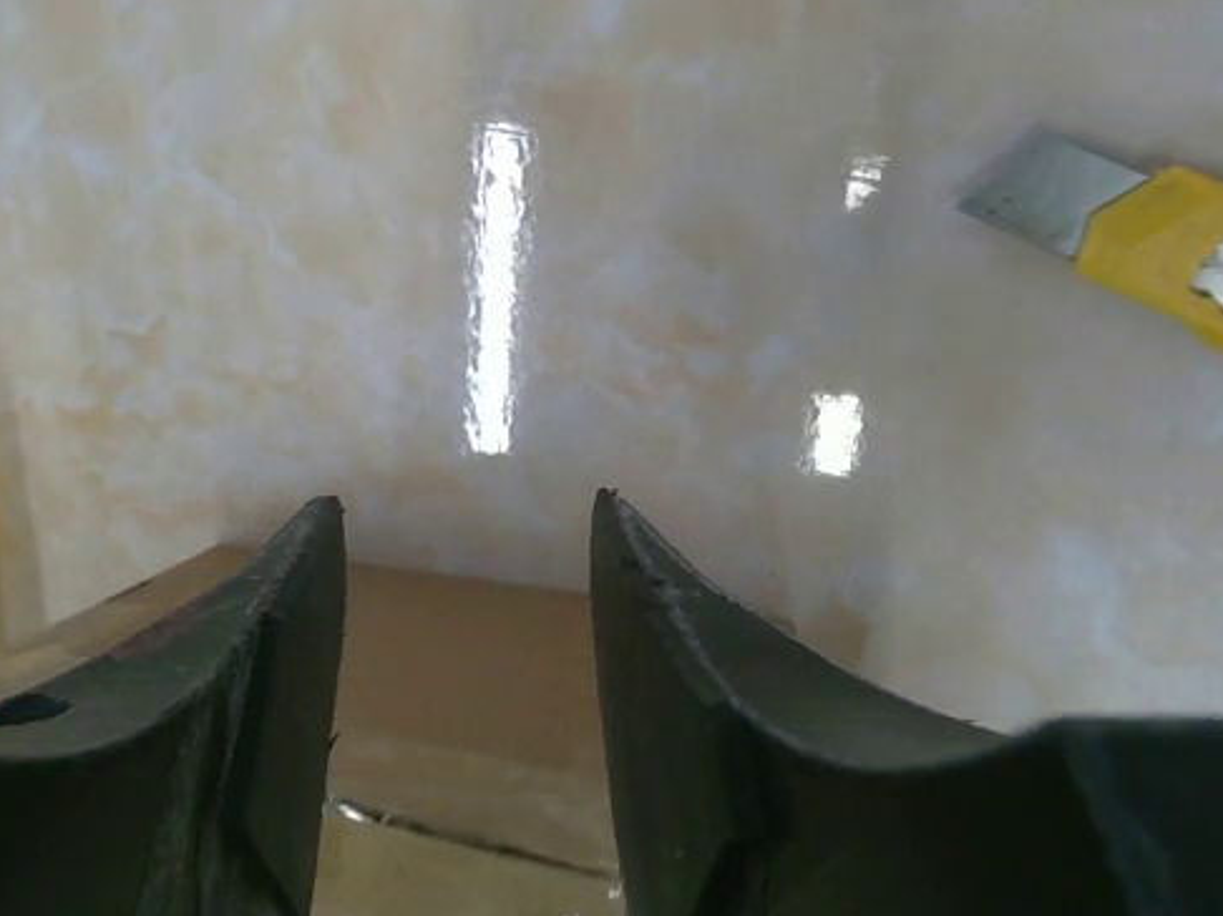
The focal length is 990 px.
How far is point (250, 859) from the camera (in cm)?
8.3
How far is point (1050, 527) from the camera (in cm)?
19.0
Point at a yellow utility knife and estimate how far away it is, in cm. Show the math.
Location: (1178, 237)
Endpoints: (1128, 294), (1187, 169)
Apparent span = √((1187 - 1128)² + (294 - 169)²) = 138 px
Actual span ≈ 2.2 cm
Depth = focal length × actual span / apparent span = 990 × 2.2 / 138 = 15.8 cm
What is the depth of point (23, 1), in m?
0.294
